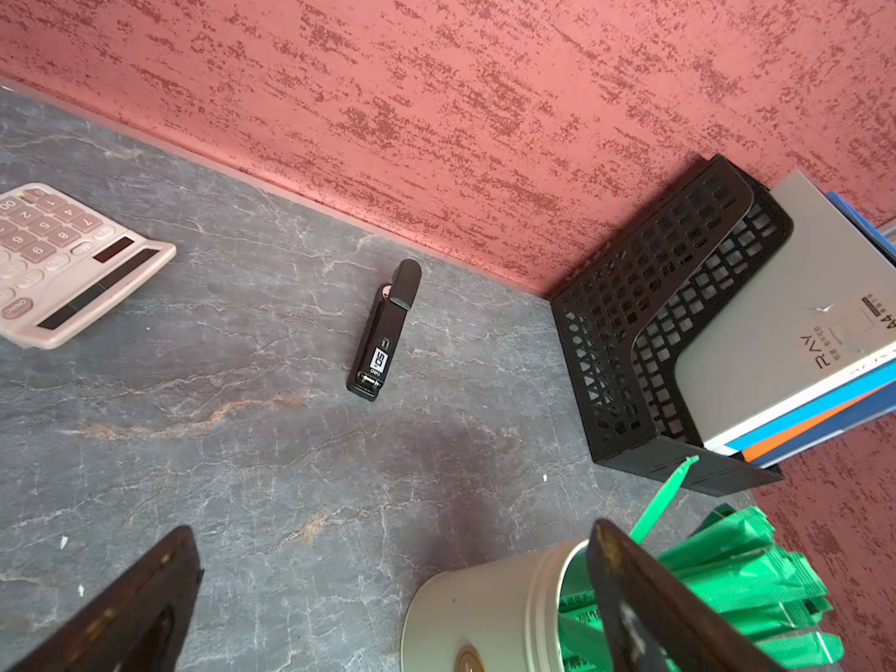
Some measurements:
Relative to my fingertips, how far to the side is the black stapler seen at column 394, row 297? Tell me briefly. Approximately 0.3 cm right.
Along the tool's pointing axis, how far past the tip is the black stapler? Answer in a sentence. That'd be 31.2 cm.
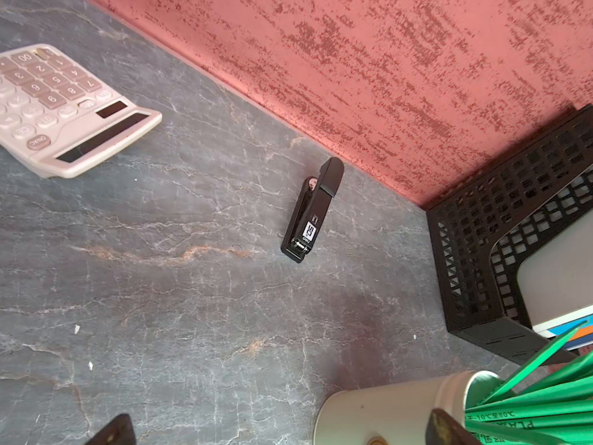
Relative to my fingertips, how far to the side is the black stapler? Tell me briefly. Approximately 5.2 cm right.
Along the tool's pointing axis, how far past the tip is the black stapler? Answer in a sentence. That'd be 32.2 cm.
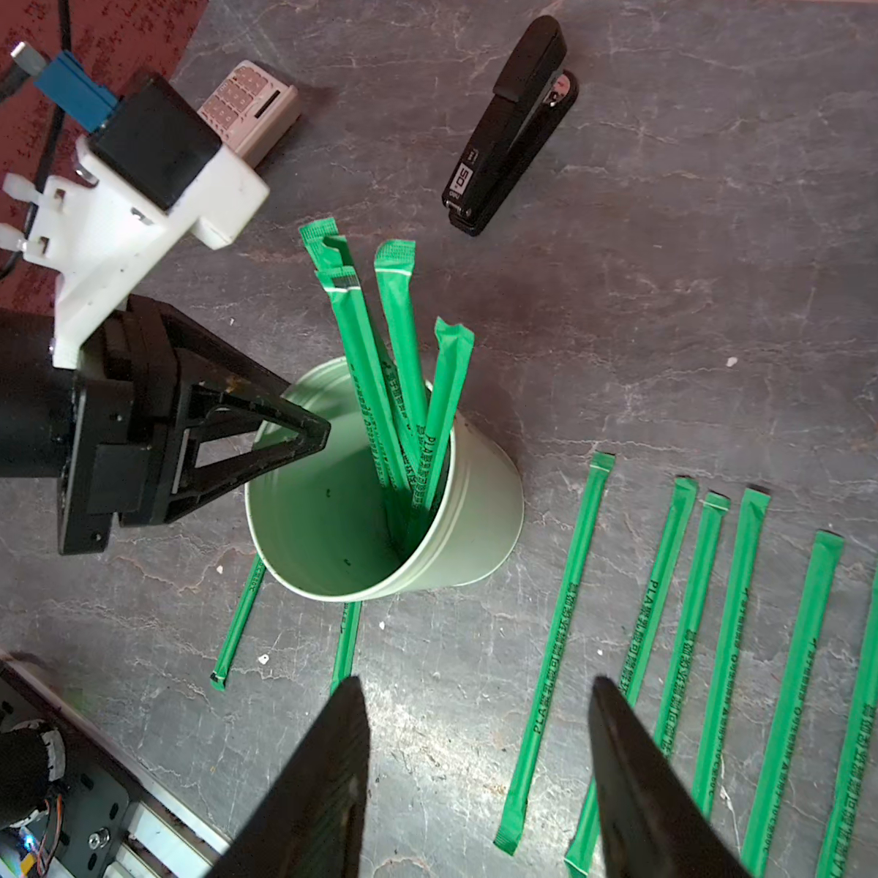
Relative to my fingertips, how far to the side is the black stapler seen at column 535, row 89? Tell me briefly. Approximately 3.8 cm right.
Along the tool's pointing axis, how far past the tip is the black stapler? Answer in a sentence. That'd be 38.3 cm.
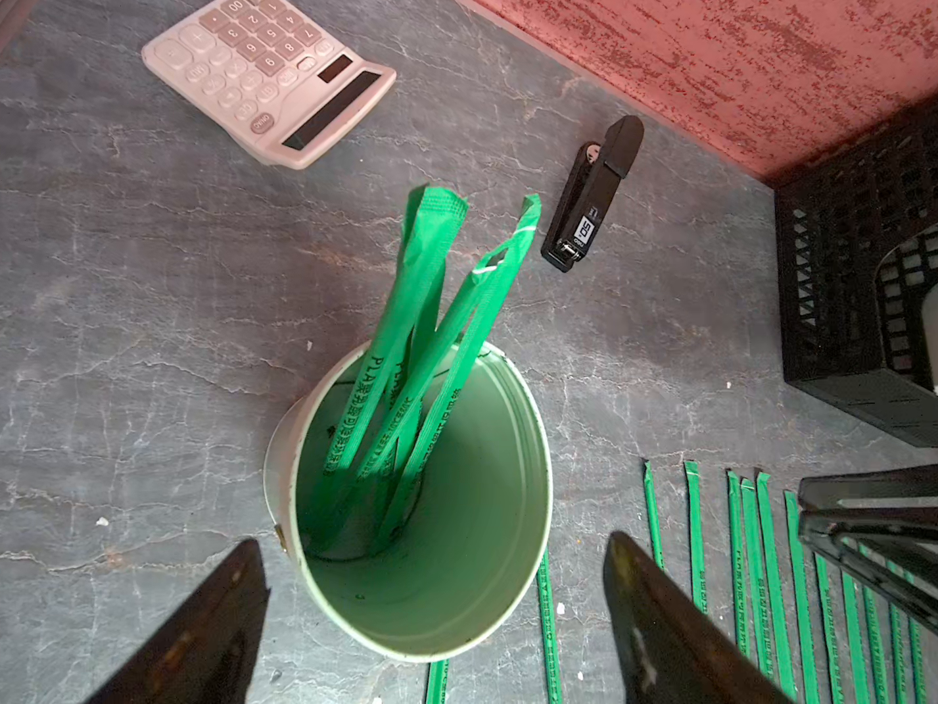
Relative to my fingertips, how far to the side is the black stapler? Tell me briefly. Approximately 15.5 cm right.
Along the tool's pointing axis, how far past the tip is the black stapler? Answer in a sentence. That'd be 35.5 cm.
